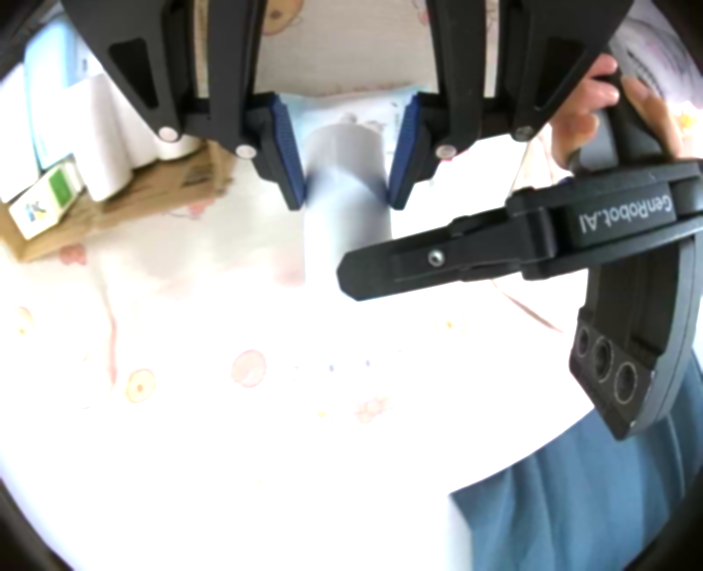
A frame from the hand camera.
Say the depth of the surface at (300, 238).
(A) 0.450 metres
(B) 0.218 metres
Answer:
(A)
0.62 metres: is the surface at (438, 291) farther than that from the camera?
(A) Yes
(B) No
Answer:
(B)
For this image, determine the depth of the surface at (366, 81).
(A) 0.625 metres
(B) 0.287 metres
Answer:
(B)
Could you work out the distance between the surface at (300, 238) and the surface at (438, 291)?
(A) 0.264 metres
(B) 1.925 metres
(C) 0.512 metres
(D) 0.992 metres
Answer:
(A)
